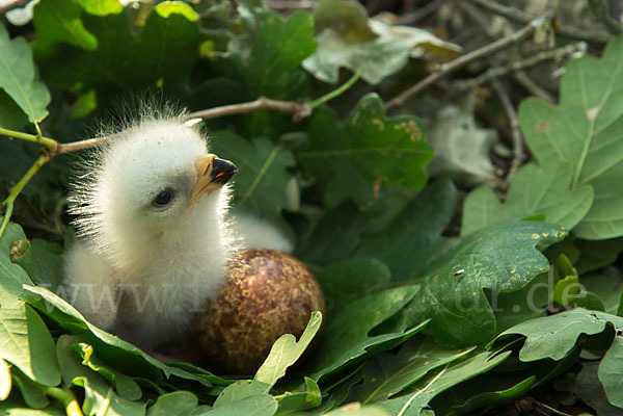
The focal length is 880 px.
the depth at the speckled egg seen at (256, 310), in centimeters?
~28.2 cm

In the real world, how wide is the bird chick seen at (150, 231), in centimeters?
~5.6 cm

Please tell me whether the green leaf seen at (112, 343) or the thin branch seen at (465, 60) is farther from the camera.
The thin branch

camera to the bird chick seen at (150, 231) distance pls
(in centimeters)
~28.8 cm

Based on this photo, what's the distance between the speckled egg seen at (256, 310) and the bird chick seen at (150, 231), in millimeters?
~44 mm

